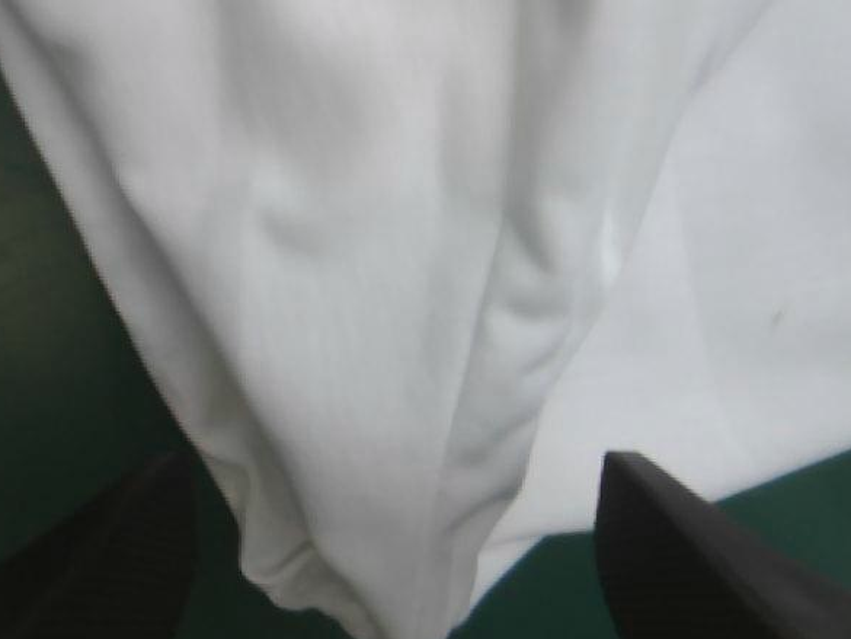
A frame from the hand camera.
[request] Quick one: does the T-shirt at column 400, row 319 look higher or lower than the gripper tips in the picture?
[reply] Higher.
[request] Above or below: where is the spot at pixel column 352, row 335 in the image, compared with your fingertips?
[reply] Above.
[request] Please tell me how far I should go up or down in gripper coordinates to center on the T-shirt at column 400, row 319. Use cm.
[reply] Up: 2.5 cm.
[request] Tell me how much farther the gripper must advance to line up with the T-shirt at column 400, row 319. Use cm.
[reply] 1.9 cm.
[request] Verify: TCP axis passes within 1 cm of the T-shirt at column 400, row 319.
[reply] No.
